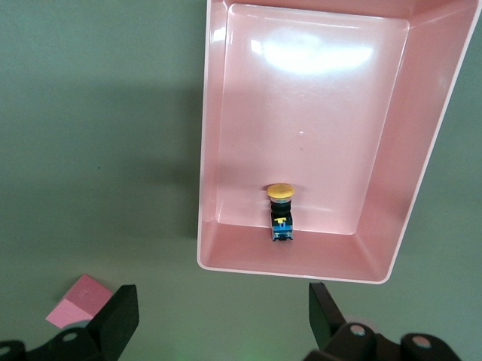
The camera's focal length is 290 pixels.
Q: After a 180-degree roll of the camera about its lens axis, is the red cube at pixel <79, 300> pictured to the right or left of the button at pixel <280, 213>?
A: Right
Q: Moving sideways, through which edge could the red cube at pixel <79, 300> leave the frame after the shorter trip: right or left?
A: Left
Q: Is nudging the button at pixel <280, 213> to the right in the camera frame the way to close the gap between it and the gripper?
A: No
